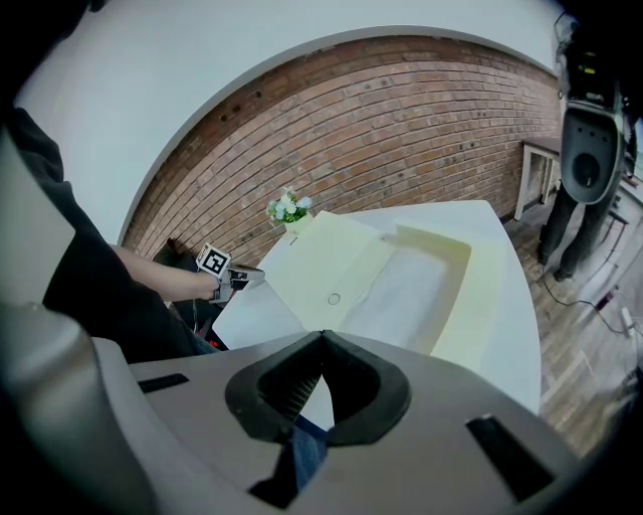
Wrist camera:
If I drew a straight line from the folder at (331, 267) to pixel (201, 179), how long would it be?
A: 0.857 m B: 0.396 m
Answer:
A: 0.857 m
Distance of pixel (201, 179) from the lens?
A: 0.649 m B: 0.439 m
Answer:
A: 0.649 m
Estimate how far from the lens pixel (438, 181) is.
A: 0.726 m B: 0.332 m
Answer:
A: 0.726 m
Which is the more distant of pixel (445, 295) and the folder at (331, 267)?
A: pixel (445, 295) B: the folder at (331, 267)
Answer:
B: the folder at (331, 267)
Is it the case that pixel (232, 130) lies farther from the camera than pixel (212, 263)?
A: No B: Yes
Answer:
B: Yes
Is pixel (420, 328) more remote from the camera than pixel (422, 276)?
A: Yes B: No
Answer:
B: No
